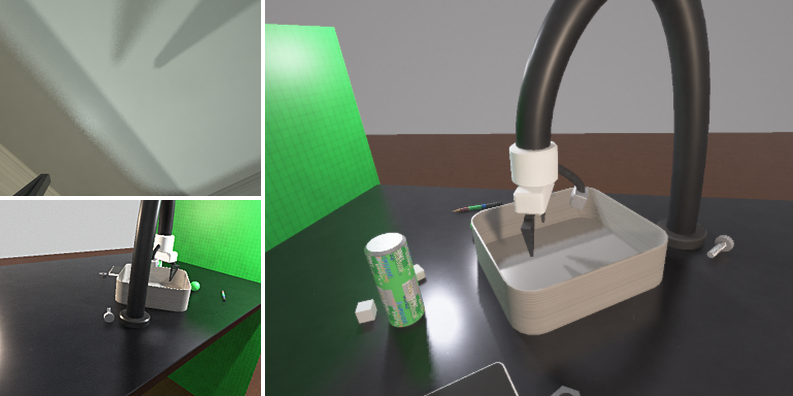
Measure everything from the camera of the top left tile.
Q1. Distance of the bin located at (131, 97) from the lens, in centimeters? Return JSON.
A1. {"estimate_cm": 12.3}

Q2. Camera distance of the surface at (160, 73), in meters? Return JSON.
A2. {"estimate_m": 0.116}

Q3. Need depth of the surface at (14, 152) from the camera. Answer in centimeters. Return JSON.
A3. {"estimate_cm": 14.1}

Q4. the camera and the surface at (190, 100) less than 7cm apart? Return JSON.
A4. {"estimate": false}

